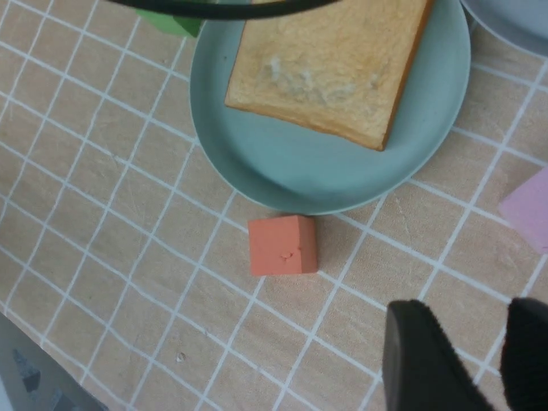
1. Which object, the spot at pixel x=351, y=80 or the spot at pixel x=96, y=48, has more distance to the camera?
It's the spot at pixel x=96, y=48.
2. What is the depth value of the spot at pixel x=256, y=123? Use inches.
It's 14.6 inches away.
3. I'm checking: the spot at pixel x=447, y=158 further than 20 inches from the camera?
nope
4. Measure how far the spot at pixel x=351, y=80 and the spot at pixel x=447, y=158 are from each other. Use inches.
Straight line: 3.0 inches.
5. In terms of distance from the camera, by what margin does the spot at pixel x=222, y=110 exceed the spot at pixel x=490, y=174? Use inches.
2.6 inches farther.
